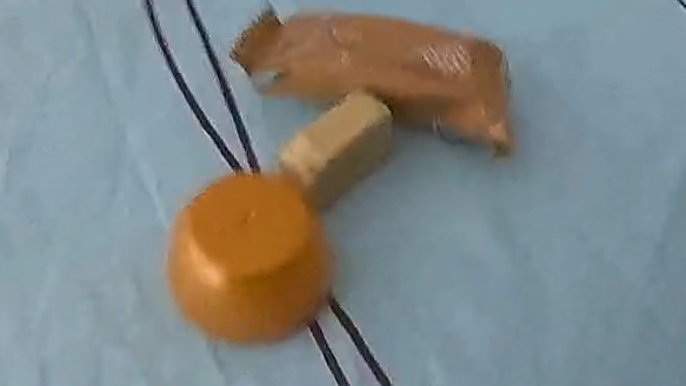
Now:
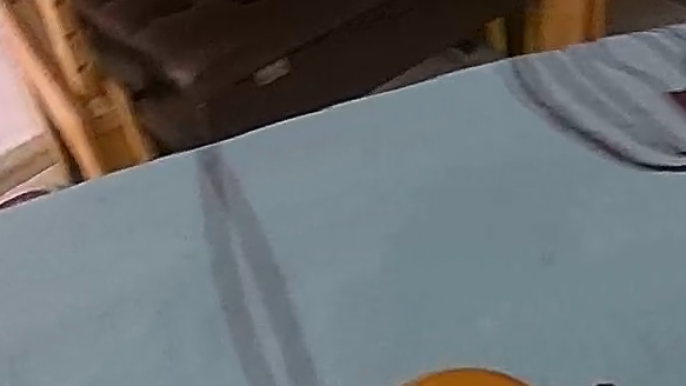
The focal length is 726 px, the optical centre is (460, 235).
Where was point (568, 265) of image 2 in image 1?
[463, 7]
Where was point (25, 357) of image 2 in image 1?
out of view
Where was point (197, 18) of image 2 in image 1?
out of view
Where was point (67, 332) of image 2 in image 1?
out of view
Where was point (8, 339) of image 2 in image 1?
out of view
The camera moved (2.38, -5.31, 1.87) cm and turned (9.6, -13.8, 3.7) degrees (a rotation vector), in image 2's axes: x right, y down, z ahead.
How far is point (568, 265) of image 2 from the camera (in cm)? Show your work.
Same point in image 1: (463, 7)
Lens distortion: too large to triangulate
Estimated depth ≈ 24.7 cm
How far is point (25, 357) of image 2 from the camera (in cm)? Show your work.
Same point in image 1: out of view, so can't triangulate
Estimated depth ≈ 21.6 cm
